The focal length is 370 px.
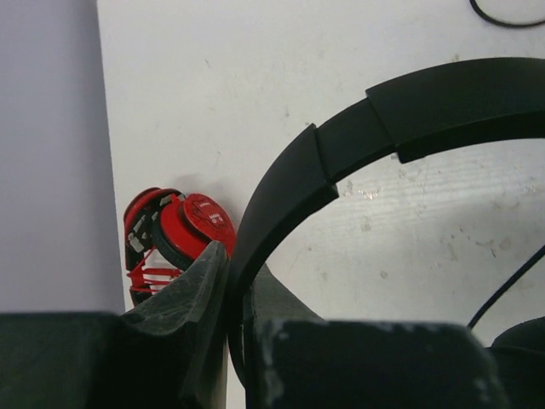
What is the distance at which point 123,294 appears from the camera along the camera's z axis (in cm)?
55.7

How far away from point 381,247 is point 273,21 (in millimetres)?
269

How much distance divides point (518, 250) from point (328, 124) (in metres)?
0.290

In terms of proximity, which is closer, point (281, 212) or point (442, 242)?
point (281, 212)

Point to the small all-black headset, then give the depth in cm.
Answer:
(444,102), 7.1 cm

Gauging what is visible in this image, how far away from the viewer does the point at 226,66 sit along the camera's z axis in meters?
0.438

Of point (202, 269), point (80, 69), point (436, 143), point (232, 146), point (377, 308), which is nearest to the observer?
point (436, 143)

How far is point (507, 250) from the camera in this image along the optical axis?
1.003 ft

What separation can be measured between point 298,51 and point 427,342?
402 millimetres

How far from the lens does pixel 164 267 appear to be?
478 millimetres

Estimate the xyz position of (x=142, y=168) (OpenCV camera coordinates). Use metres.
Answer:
(-0.181, -0.050, 0.502)

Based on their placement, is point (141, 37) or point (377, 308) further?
point (141, 37)

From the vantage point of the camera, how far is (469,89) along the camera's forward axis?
71 mm

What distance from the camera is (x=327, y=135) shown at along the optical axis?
8.2 centimetres

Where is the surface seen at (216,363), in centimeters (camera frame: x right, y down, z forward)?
(-1.4, 3.9, 8.8)

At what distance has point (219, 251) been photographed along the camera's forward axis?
12.7 centimetres

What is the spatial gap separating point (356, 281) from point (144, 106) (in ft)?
1.189

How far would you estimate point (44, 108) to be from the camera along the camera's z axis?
48.7cm
